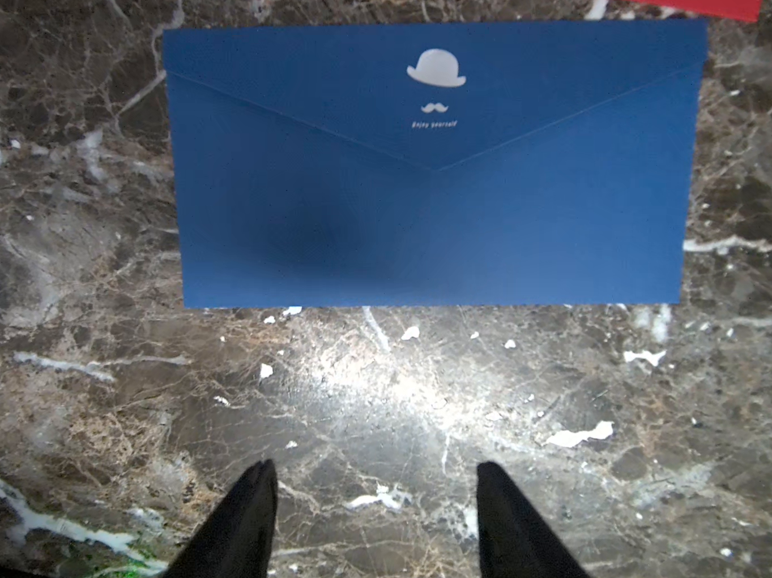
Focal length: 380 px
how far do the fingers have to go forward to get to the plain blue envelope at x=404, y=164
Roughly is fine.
101 mm
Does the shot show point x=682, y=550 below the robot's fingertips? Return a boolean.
true
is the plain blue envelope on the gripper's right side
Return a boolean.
true
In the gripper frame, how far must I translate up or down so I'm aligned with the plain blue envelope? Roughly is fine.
up by 50 mm
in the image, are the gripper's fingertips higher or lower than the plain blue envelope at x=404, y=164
lower
